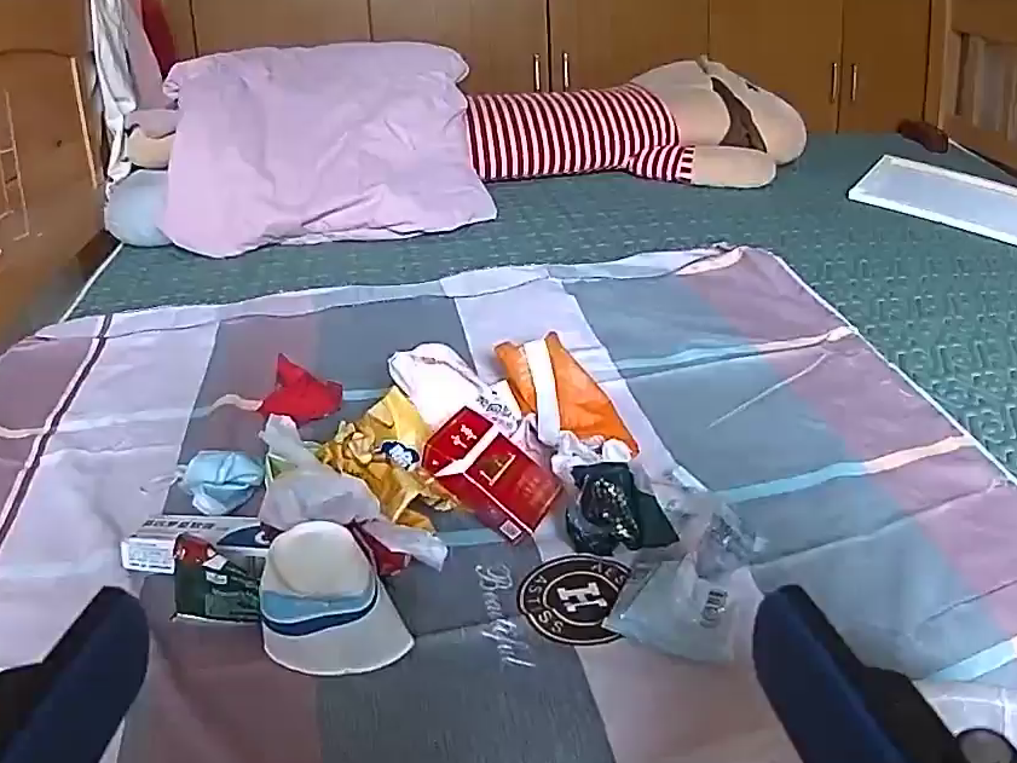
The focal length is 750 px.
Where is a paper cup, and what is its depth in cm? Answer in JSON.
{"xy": [328, 601], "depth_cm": 39.2}
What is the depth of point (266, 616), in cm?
41.0
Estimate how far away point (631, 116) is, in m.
1.266
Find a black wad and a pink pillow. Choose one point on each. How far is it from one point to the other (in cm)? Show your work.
Black wad: pixel (602, 510), depth ≈ 47.6 cm
Pink pillow: pixel (322, 154), depth ≈ 107.6 cm
Offset in the image plane ≈ 52.1 cm
Depth offset = 107.6 − 47.6 = 60.0 cm
Total distance = √(offset in the image plane² + depth offset²) = √(52.1² + 60.0²) = 79.5 cm
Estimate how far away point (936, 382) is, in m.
0.647
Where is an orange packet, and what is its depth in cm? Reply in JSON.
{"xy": [566, 389], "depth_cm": 61.5}
